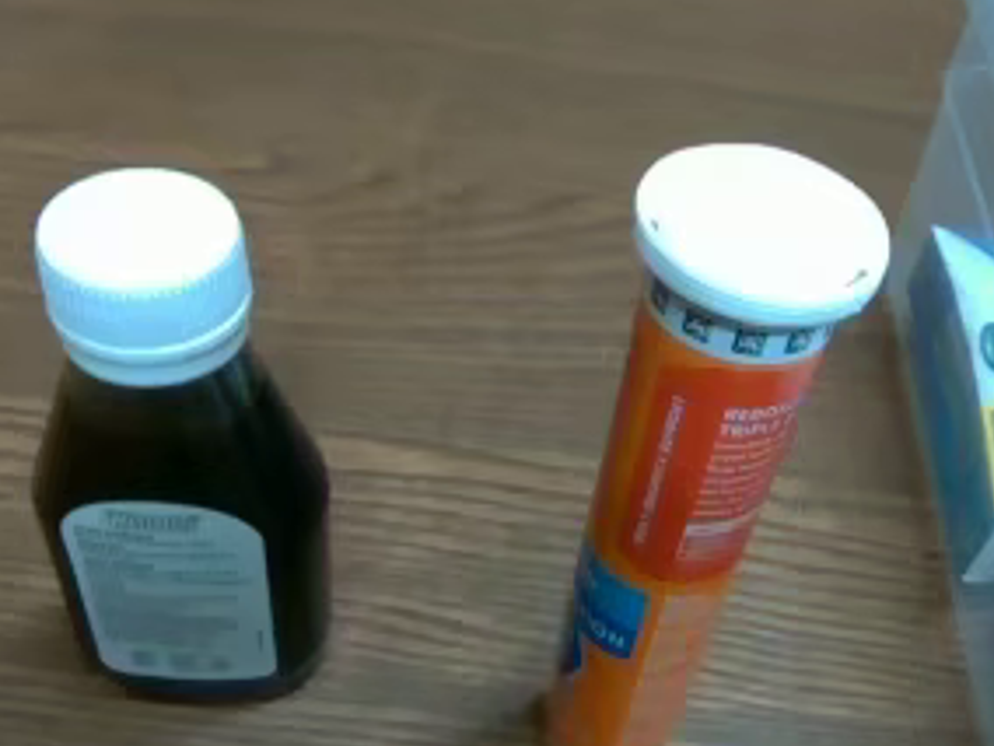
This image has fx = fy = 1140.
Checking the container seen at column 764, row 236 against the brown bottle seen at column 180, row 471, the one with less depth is the container.
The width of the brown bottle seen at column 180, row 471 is 0.042 metres.
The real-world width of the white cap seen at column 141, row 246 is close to 0.028 metres.
